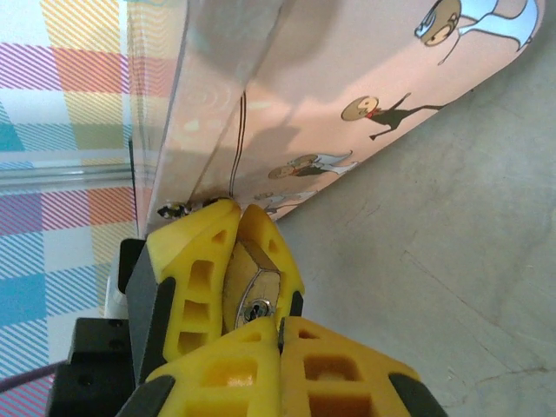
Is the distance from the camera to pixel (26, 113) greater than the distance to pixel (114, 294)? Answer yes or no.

yes

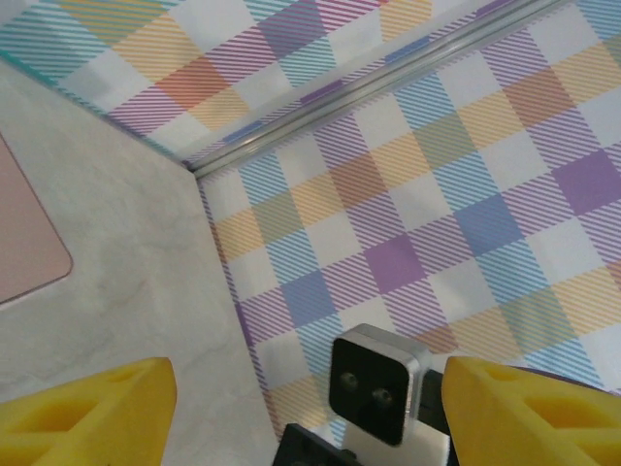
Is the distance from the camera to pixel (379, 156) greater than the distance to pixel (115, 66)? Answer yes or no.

yes

